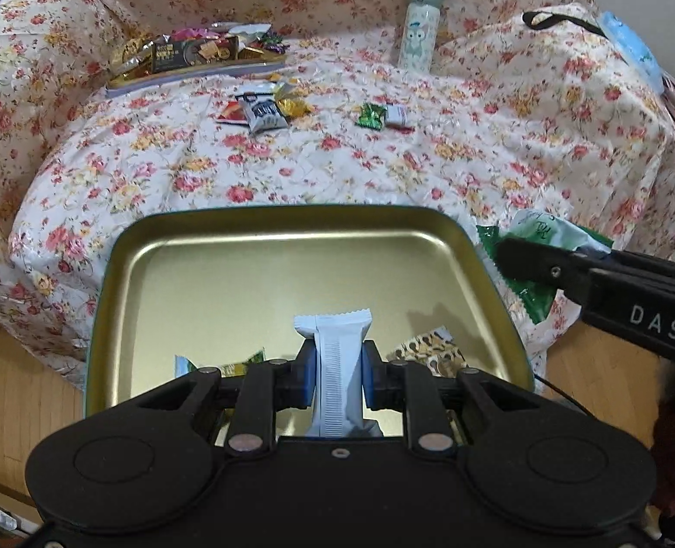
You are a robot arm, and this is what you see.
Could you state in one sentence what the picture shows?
The picture shows a black gripper above a gold-coloured tray of wrapped packets, in front of floral fabric with more packets scattered on it.
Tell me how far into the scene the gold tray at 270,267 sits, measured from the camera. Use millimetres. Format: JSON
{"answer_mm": 265}
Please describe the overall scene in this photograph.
A black gripper is positioned over a gold-coloured tray that holds several small wrapped packets. Behind the tray is a surface draped in white fabric with a floral print, on which more packets and a bottle rest. A second black device at the right is near a green packet.
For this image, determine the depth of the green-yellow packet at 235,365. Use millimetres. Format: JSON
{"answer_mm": 201}
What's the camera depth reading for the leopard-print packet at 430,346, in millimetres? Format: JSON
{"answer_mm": 229}
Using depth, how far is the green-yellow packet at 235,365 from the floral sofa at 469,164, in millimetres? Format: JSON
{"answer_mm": 352}
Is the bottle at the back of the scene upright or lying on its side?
It appears upright.
